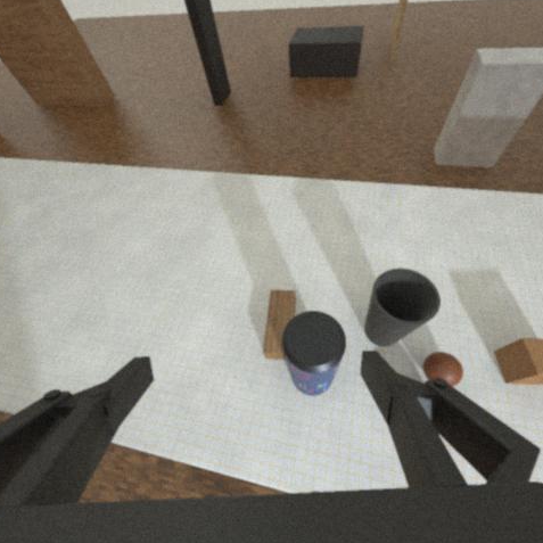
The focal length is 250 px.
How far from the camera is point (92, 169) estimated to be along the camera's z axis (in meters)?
0.641

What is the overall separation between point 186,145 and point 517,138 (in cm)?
211.0

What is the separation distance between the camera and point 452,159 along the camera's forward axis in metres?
1.392

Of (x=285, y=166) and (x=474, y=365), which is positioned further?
(x=285, y=166)

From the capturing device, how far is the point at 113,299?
41.5cm

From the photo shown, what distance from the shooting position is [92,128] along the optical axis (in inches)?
85.44

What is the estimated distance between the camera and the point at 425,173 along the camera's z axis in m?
1.409

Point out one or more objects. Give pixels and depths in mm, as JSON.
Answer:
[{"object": "ball", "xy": [443, 368], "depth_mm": 257}, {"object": "block", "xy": [278, 322], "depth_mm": 323}, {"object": "cup", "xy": [401, 303], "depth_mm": 300}, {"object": "can", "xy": [313, 351], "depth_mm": 193}]

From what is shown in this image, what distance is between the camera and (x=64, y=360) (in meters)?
0.366

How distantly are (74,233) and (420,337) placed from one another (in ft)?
2.061

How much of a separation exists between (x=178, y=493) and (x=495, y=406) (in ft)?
2.916

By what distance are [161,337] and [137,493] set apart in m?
0.748

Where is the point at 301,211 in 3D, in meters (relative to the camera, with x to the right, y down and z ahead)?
(0.057, -0.111, 0.476)

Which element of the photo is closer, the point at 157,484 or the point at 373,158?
the point at 157,484

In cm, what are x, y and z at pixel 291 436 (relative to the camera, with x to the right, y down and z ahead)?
(2.4, 18.8, 27.3)

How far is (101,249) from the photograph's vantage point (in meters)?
0.483

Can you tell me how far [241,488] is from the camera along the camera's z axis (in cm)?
72.1
